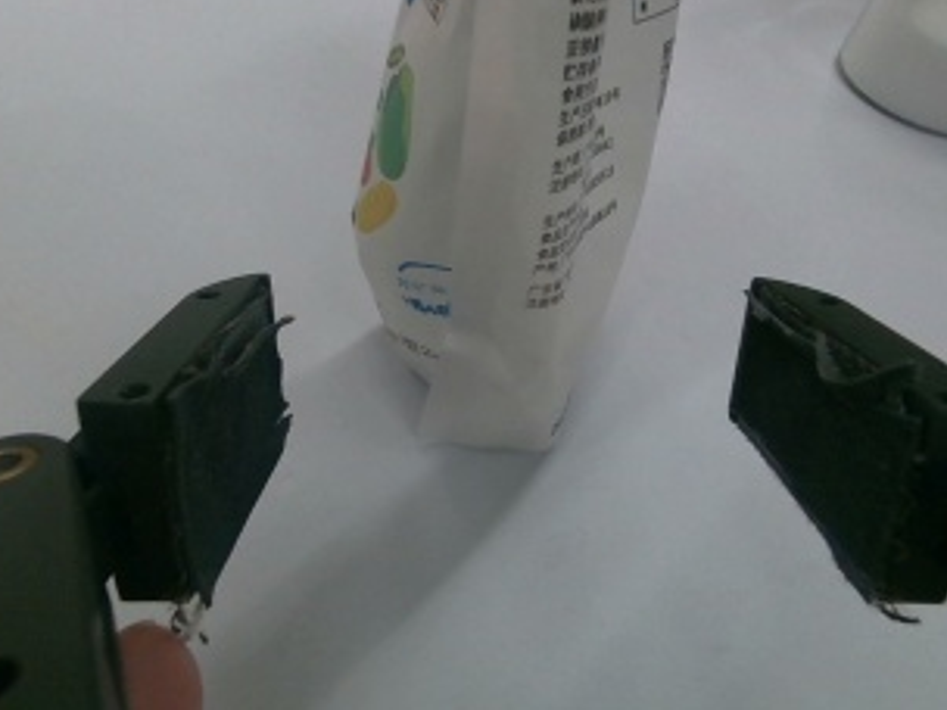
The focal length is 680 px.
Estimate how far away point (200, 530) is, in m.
0.078
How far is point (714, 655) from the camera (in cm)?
13.6
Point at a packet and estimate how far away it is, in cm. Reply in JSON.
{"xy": [506, 157], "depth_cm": 9.7}
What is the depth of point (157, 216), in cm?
18.8
